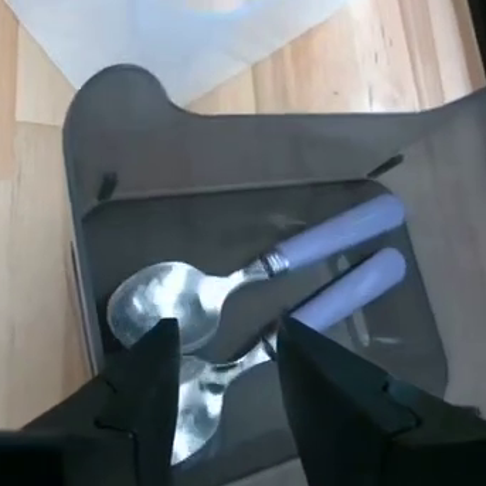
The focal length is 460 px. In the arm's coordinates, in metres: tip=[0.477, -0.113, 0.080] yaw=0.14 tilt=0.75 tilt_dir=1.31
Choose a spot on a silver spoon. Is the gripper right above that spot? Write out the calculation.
Silver spoon: at (167, 291)
Where the gripper would land: (146, 363)
Gap right in the image ≈ 0.002 m
Gap up in the image ≈ 0.025 m
Image right, in the arm's axes = (cos(yaw), sin(yaw)) = (cos(0.14), sin(0.14)) = (0.990, 0.140)
Image up, in the arm's axes = (-sin(yaw), cos(yaw)) = (-0.140, 0.990)
Move = gap right × image right + gap up × image up = 0.002 × (0.990, 0.140) + 0.025 × (-0.140, 0.990) = (-0.002, 0.025) m
New position = tip + move = (0.477, -0.113) + (-0.002, 0.025) = (0.475, -0.088) m
Distance to move = √((-0.002)² + 0.025²) = 0.025 m
Lined up (within 0.02 m)? 0.025 ≥ 0.02, so no
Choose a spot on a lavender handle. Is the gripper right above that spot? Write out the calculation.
Lavender handle: at (371, 218)
Where the gripper would land: (146, 363)
Gap right in the image ≈ 0.109 m
Gap up in the image ≈ 0.073 m
Image right, in the arm's axes = (cos(yaw), sin(yaw)) = (cos(0.14), sin(0.14)) = (0.990, 0.140)
Image up, in the arm's axes = (-sin(yaw), cos(yaw)) = (-0.140, 0.990)
Move = gap right × image right + gap up × image up = 0.109 × (0.990, 0.140) + 0.073 × (-0.140, 0.990) = (0.098, 0.088) m
New position = tip + move = (0.477, -0.113) + (0.098, 0.088) = (0.575, -0.025) m
Distance to move = √(0.098² + 0.088²) = 0.132 m
Lined up (within 0.02 m)? 0.132 ≥ 0.02, so no
